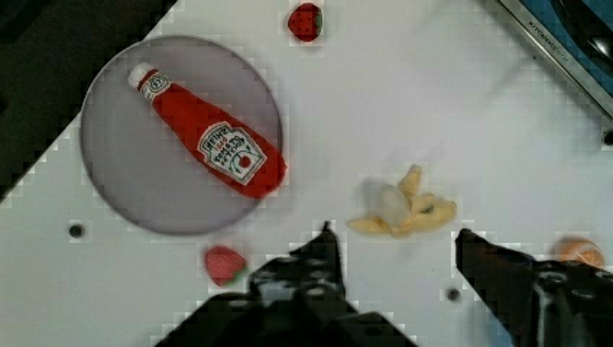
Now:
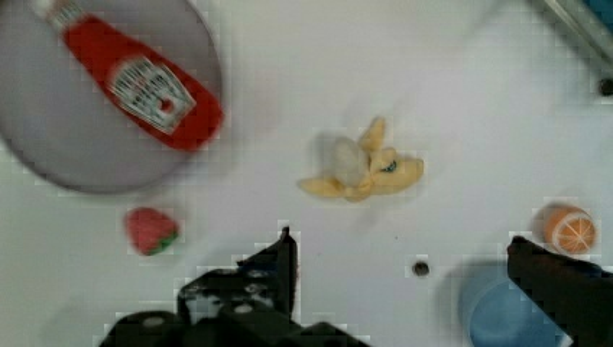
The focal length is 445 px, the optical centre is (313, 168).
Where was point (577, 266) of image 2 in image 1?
on the gripper
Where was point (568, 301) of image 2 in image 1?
on the gripper
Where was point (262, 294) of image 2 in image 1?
on the gripper
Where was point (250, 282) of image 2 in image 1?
on the gripper
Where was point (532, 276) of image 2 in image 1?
on the gripper
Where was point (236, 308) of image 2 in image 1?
on the gripper
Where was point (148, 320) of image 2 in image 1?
on the gripper
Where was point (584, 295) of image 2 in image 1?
on the gripper
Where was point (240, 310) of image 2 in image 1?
on the gripper
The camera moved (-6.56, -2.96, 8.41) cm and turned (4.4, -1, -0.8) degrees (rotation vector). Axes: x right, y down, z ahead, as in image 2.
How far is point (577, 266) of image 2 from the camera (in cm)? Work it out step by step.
In image 1: it moves with the camera, so can't triangulate
Estimated depth ≈ 13.3 cm
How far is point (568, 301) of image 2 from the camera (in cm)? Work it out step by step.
In image 1: it moves with the camera, so can't triangulate
Estimated depth ≈ 13.2 cm
